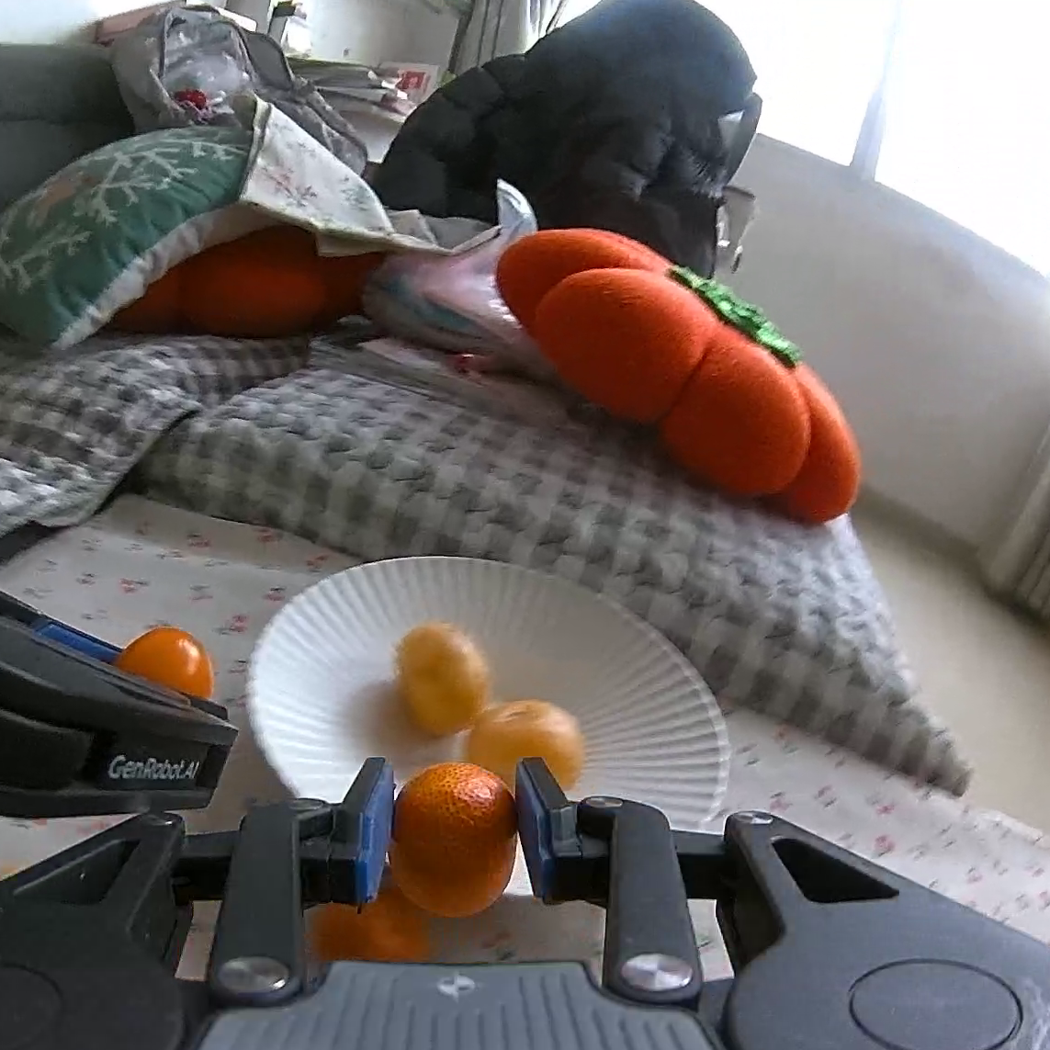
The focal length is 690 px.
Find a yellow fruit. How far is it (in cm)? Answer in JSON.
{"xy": [440, 665], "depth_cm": 29.5}
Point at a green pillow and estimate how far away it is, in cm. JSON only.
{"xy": [78, 246], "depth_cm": 43.2}
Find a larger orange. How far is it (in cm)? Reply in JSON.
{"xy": [450, 856], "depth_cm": 12.6}
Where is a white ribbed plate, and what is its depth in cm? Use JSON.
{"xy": [322, 694], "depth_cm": 29.7}
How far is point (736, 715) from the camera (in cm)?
37.5
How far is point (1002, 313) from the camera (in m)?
1.521
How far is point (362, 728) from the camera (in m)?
0.298
